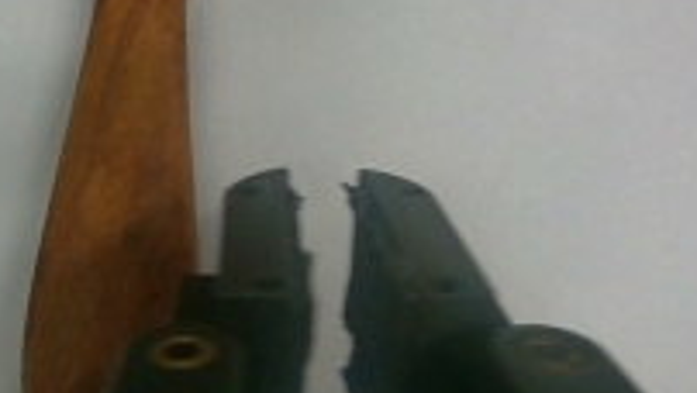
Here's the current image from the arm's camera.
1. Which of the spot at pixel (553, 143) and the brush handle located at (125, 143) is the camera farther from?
The spot at pixel (553, 143).
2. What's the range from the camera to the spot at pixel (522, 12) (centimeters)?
17.0 centimetres.
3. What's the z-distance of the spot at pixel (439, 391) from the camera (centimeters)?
7.8 centimetres.
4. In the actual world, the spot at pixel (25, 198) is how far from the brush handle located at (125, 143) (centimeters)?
4.1 centimetres.
